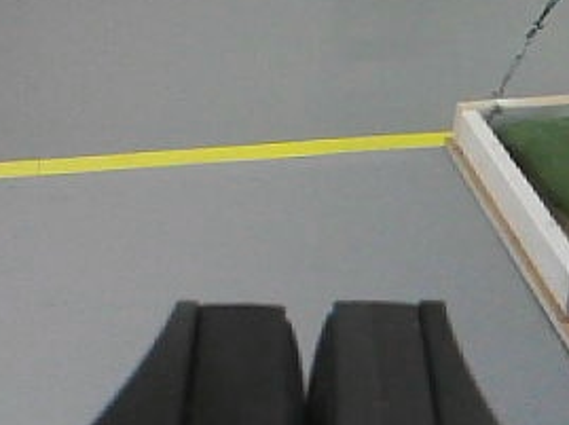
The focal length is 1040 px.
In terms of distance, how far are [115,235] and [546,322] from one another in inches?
26.83

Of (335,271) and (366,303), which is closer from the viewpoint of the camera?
(366,303)

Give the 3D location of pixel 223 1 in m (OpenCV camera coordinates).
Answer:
(-0.152, -0.514, 2.512)

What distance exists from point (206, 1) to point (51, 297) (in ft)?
3.79

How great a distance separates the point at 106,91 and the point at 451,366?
2044 millimetres

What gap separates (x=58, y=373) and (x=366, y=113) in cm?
86.2

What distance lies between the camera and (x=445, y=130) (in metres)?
1.98

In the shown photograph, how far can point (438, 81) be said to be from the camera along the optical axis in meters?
2.15

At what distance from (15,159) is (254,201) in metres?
0.45

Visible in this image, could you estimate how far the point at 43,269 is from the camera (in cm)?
161.7

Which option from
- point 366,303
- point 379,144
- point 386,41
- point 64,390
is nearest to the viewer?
point 366,303

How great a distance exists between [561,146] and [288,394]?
1680 mm

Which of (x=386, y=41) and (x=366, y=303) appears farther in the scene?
(x=386, y=41)

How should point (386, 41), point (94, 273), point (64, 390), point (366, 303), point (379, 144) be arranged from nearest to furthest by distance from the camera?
point (366, 303) < point (64, 390) < point (94, 273) < point (379, 144) < point (386, 41)

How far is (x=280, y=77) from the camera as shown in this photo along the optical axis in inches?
85.49

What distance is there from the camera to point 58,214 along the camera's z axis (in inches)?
68.53

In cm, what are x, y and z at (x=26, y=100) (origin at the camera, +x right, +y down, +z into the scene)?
(-51.4, -22.3, 208.1)

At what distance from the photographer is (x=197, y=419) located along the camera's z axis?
115 millimetres

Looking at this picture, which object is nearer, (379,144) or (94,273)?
(94,273)

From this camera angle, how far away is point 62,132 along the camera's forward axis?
1972 mm

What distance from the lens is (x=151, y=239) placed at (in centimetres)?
168.0

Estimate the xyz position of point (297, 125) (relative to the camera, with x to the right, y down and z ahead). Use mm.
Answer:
(23, -165, 1993)

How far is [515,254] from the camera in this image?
64.36 inches
